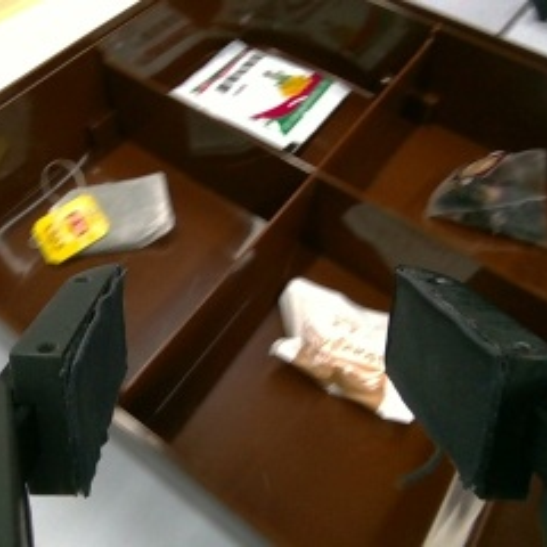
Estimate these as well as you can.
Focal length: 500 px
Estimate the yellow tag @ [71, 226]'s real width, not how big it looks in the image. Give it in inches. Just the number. 1.3
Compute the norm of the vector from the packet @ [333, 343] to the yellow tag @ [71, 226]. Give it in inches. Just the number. 5.2
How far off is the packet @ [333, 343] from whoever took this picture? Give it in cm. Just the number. 20.7
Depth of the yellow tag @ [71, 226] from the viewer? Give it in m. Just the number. 0.238
